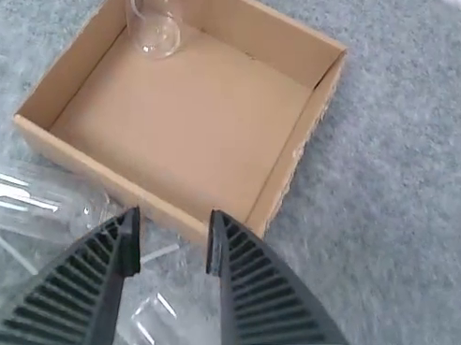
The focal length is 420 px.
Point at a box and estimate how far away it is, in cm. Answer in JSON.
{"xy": [191, 117], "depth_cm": 32.1}
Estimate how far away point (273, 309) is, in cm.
9.3
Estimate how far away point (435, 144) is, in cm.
32.6
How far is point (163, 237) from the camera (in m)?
0.284
